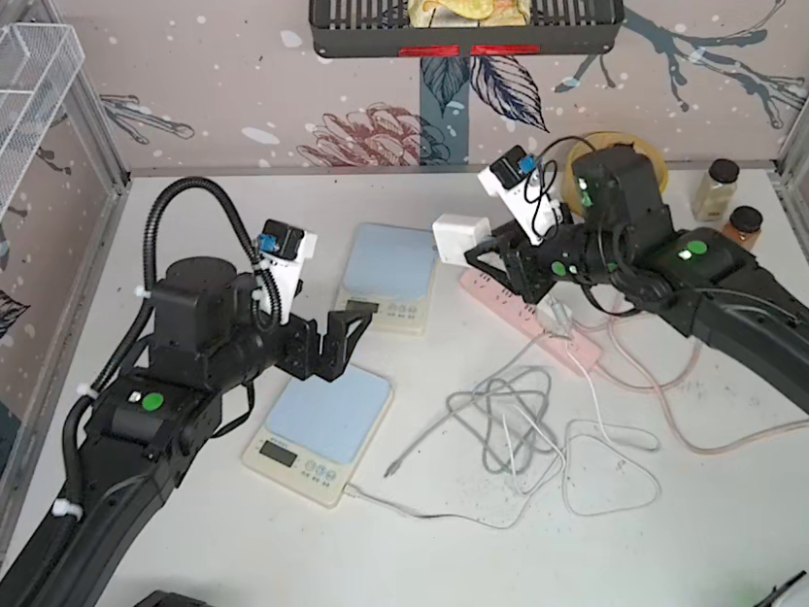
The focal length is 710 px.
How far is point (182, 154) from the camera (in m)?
1.250
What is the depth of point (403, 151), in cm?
125.5
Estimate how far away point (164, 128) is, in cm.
121.4
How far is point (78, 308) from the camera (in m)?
1.118
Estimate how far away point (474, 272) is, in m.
1.062
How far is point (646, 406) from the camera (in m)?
0.949
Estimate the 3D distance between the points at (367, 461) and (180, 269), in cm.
42.9
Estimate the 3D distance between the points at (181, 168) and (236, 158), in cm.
10.5
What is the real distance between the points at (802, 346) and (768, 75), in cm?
81.3
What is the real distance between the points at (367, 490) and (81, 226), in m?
0.674
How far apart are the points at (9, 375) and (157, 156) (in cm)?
43.6
